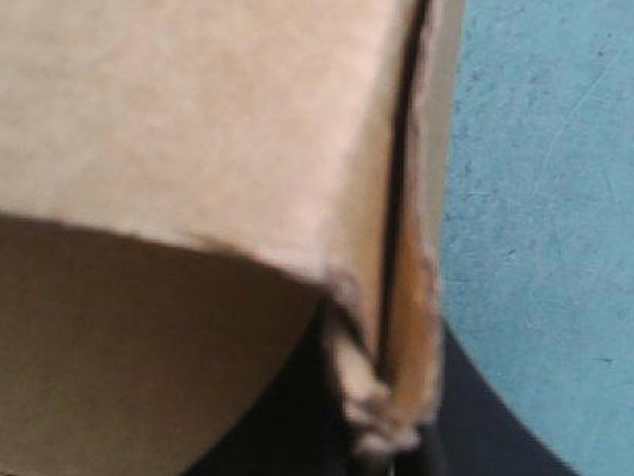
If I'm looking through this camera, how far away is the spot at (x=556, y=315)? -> ~279 millimetres
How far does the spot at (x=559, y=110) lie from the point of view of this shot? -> ~294 millimetres
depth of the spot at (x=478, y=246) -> ~286 millimetres
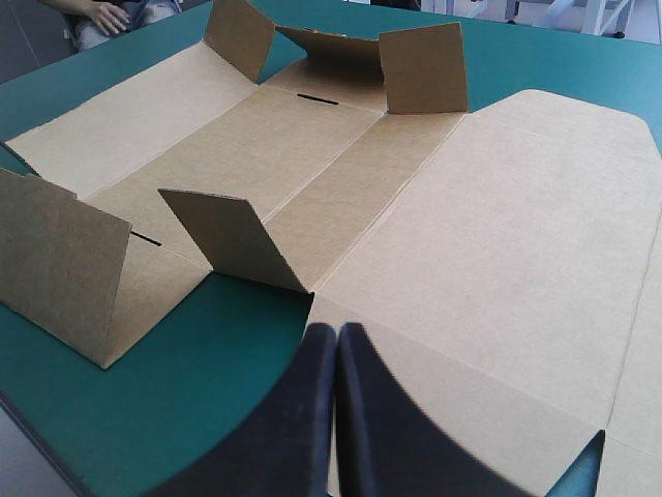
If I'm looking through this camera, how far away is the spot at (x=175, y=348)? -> ~347 millimetres
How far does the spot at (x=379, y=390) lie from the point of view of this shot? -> ~88 millimetres
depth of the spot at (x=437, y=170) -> ~477 millimetres
